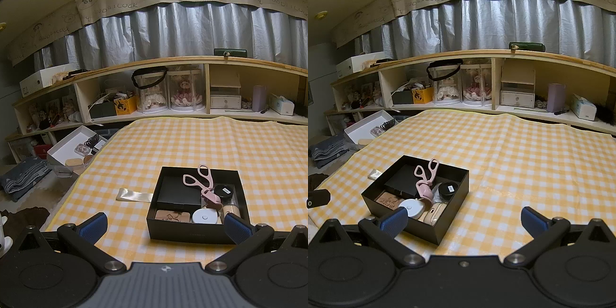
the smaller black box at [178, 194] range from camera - 0.39 metres
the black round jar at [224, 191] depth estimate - 0.40 metres
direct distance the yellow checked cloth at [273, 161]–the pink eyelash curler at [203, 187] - 0.33 metres
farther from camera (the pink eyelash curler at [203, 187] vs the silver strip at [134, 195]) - The silver strip
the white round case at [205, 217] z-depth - 0.33 metres
